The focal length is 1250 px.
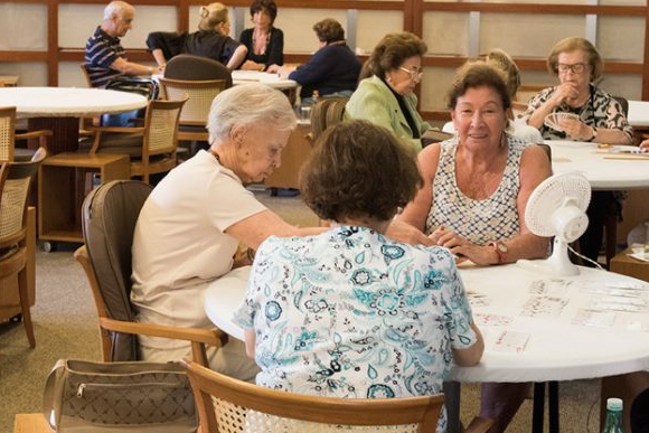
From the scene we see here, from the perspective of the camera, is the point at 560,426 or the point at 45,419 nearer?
the point at 45,419

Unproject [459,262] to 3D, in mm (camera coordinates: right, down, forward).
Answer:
(395, 134, 3680)

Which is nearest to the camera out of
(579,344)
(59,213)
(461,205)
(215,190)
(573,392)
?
(579,344)

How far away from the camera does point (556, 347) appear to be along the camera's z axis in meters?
2.82

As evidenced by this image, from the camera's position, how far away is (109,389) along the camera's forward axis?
9.27ft

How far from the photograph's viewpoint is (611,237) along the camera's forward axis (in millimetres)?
6489

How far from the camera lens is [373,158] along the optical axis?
8.69 feet

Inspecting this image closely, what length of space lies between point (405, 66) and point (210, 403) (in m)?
3.87

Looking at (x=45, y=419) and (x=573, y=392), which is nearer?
(x=45, y=419)

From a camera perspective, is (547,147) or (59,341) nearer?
(547,147)

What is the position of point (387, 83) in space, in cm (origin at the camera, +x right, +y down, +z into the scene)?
(31, -66, 614)

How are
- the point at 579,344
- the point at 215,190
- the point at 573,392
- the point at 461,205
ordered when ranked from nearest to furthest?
the point at 579,344 → the point at 215,190 → the point at 461,205 → the point at 573,392

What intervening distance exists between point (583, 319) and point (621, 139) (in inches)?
128

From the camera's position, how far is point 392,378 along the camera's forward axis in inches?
96.4

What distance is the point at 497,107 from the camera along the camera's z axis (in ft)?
13.5

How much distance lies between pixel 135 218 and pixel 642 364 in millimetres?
1495

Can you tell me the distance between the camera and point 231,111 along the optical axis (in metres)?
3.49

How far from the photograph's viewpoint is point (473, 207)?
4.10 metres

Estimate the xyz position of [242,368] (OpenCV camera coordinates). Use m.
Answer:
(-0.22, 0.41, 3.37)

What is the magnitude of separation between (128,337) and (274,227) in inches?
19.9

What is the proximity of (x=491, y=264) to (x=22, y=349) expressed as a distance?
237 cm

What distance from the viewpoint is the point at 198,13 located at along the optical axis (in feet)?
37.8

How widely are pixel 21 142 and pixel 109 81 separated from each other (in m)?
0.80
